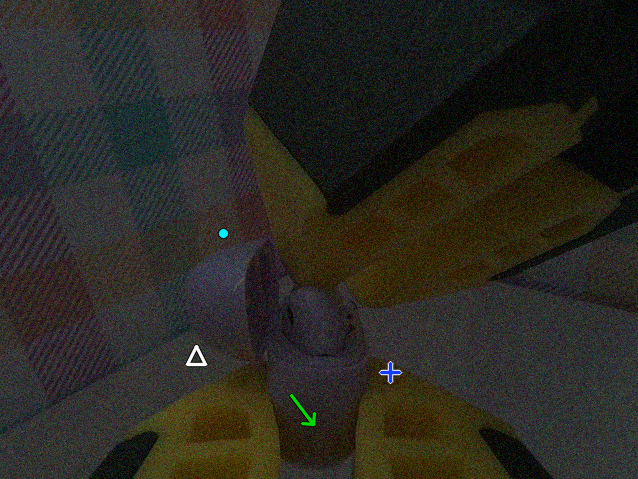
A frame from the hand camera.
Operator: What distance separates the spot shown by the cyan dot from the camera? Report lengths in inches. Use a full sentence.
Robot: The z-distance from the camera to the spot shown by the cyan dot is 26.5 in.
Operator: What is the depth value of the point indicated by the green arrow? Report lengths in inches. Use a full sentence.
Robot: The depth at the point indicated by the green arrow is 2.8 in.
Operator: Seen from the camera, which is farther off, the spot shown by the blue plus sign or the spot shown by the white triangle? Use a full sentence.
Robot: Looking at the spot shown by the blue plus sign and the spot shown by the white triangle, the one further back is the spot shown by the white triangle.
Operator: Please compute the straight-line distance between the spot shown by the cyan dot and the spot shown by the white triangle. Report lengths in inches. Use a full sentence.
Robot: Between the spot shown by the cyan dot and the spot shown by the white triangle, the distance is 8.5 in.
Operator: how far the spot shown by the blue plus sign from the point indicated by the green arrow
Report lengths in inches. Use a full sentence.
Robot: The spot shown by the blue plus sign and the point indicated by the green arrow are 0.7 in apart.
